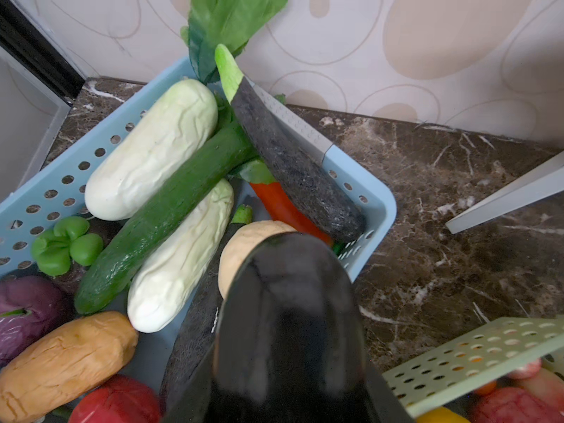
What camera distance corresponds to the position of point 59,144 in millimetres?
274

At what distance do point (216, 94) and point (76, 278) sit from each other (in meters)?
0.174

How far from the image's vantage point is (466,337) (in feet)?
0.657

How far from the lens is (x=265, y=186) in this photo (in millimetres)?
215

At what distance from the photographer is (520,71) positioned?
0.734ft

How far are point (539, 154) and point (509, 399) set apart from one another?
253mm

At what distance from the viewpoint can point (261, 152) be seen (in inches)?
6.90

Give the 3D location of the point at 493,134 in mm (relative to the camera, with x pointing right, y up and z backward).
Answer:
(258, 88, -284)

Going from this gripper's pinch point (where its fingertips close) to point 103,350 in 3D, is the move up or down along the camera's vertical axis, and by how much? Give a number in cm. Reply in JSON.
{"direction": "down", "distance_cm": 3.8}

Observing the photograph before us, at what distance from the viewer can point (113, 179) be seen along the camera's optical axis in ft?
0.575

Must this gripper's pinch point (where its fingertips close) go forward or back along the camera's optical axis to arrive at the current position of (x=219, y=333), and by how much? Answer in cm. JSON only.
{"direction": "back", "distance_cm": 2.6}

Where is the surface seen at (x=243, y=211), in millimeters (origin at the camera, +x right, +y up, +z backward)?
(-37, 0, -226)

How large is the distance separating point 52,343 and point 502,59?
0.422m

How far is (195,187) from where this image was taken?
0.176m

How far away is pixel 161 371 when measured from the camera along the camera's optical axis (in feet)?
0.667

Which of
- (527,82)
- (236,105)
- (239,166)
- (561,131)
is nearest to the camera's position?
(236,105)

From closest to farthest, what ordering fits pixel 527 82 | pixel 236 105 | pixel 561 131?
pixel 236 105 → pixel 527 82 → pixel 561 131

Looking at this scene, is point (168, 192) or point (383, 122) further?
point (383, 122)

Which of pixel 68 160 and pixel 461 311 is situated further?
pixel 461 311

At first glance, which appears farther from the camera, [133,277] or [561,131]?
[561,131]

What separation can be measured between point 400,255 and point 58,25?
440mm

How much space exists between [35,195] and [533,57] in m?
0.427

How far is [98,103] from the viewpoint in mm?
291

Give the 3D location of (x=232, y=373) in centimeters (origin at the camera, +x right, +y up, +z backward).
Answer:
(-1.3, -3.9, -6.1)

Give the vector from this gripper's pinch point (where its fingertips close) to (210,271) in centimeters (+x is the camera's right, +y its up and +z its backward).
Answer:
(-6.2, 0.3, -11.0)

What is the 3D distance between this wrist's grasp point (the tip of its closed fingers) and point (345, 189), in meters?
0.122

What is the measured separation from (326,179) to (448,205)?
0.164m
